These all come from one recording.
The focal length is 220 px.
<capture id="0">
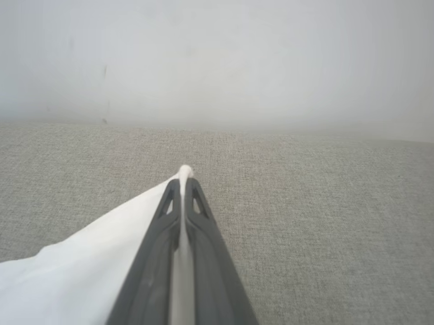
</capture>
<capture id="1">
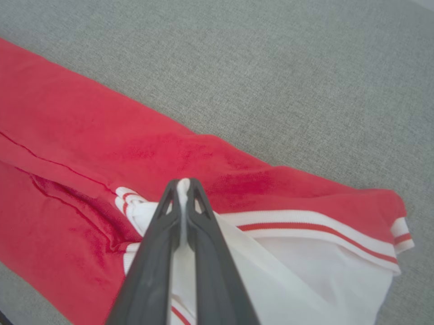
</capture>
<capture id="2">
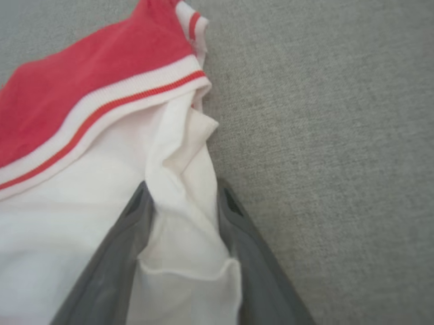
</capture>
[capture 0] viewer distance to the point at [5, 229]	127 mm
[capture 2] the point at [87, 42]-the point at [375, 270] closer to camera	the point at [375, 270]
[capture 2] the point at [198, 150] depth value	101 mm
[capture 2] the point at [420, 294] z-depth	75 mm
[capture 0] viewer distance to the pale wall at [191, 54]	306 mm
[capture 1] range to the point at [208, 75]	194 mm
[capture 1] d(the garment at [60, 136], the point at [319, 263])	207 mm
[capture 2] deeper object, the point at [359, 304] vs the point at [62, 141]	the point at [62, 141]
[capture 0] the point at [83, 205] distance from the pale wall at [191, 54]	243 mm
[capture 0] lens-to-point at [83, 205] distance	146 mm
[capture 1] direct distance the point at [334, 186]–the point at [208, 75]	130 mm
